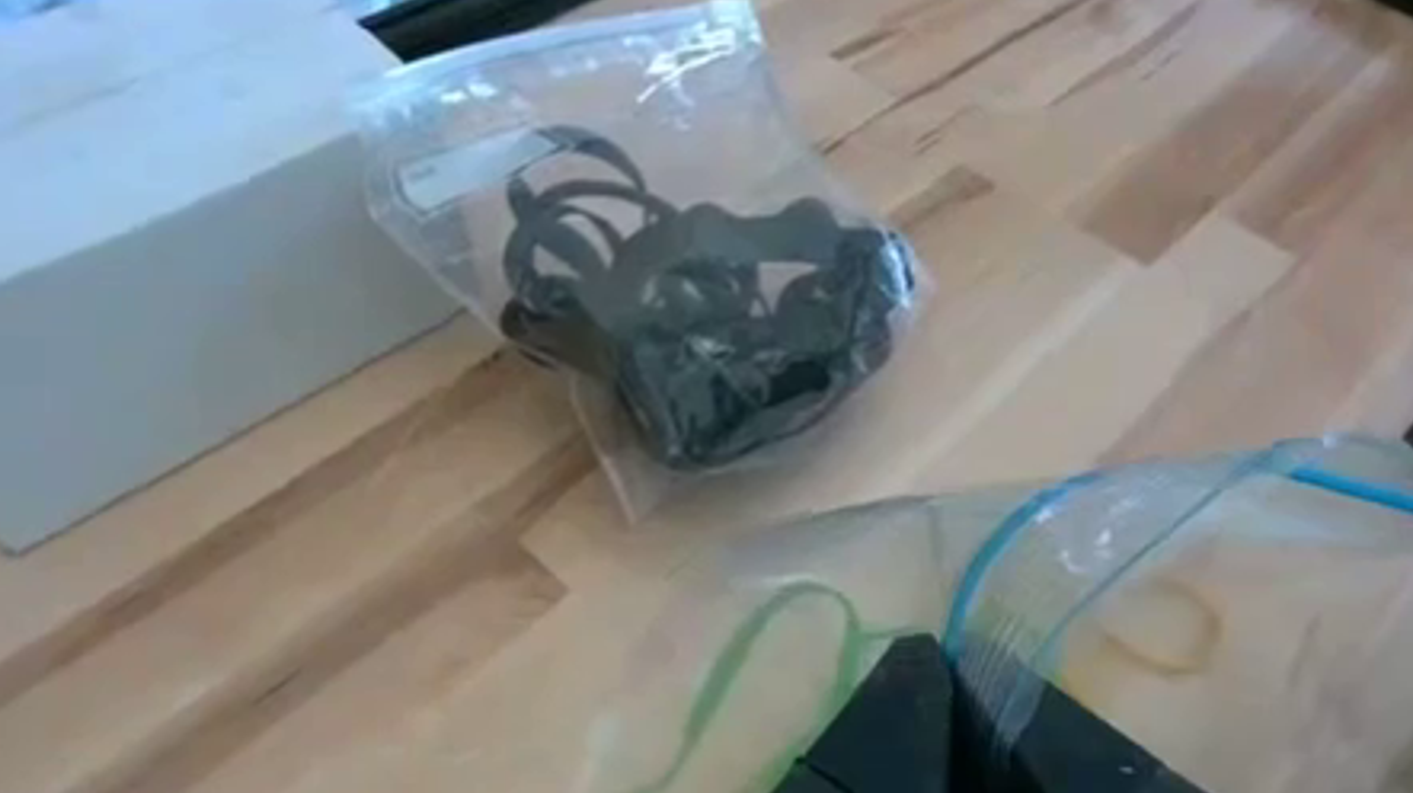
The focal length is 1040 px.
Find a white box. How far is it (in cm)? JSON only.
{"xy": [97, 273], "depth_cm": 25.0}
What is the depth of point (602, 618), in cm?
29.1
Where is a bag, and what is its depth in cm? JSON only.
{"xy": [602, 183], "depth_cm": 31.3}
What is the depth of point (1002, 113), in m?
0.448
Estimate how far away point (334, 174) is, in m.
0.280
